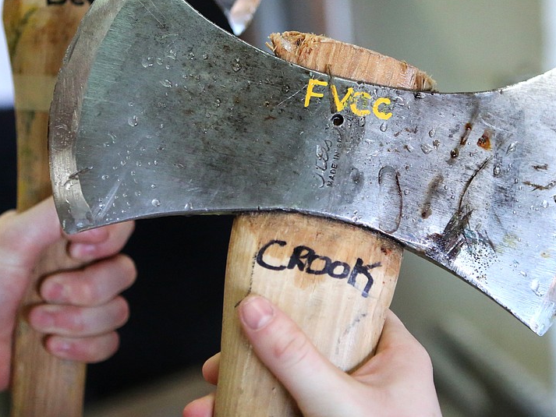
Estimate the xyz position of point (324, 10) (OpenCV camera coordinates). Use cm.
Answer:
(12, -50, 159)

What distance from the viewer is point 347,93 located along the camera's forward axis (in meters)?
0.51

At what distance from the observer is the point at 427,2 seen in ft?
4.71

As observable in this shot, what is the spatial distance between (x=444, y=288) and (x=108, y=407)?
100cm

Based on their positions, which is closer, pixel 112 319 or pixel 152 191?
pixel 152 191

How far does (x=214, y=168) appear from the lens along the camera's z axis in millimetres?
530

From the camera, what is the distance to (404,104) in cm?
52

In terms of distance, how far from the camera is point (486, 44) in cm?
148

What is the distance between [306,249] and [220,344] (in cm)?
15

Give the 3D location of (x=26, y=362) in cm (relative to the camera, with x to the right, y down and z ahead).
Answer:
(-30, 18, 81)

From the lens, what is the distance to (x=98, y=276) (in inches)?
32.8

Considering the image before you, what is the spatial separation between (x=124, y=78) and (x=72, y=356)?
43cm

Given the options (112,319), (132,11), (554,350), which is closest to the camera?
(132,11)

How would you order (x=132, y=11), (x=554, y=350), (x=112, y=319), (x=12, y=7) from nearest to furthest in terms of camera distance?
(x=132, y=11) → (x=12, y=7) → (x=112, y=319) → (x=554, y=350)

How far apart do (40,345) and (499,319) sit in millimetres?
1416

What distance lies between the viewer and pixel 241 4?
2.45ft

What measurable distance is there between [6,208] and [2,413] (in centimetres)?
60

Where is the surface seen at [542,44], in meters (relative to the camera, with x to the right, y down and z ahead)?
(0.61, -0.38, 1.43)

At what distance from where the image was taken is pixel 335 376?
1.61 feet

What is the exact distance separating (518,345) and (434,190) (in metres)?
1.52

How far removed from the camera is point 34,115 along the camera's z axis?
0.74 m

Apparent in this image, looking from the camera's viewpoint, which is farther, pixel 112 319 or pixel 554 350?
pixel 554 350
